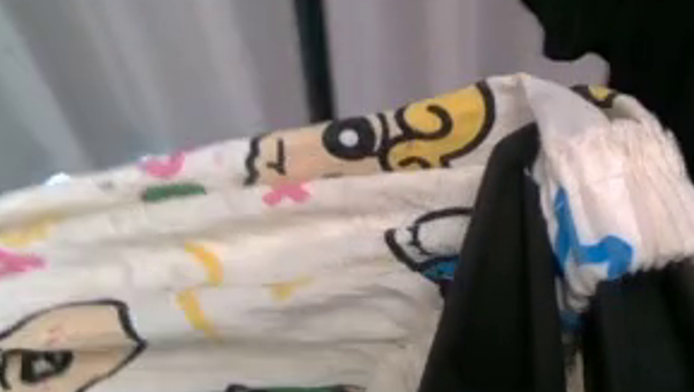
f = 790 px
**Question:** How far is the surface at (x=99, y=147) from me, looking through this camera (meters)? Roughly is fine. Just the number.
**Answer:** 1.6

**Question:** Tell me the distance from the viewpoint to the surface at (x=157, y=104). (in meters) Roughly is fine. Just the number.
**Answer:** 1.5

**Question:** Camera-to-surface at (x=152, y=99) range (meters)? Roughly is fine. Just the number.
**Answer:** 1.5

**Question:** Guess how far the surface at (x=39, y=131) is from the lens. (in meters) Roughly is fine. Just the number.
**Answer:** 1.5

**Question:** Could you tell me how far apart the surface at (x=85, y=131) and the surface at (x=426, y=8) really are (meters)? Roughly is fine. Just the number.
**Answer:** 0.7

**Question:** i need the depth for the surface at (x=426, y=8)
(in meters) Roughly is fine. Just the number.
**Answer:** 1.3

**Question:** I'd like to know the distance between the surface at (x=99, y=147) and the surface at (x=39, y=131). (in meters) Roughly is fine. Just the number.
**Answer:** 0.1

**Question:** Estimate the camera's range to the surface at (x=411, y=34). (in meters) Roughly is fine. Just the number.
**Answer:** 1.4

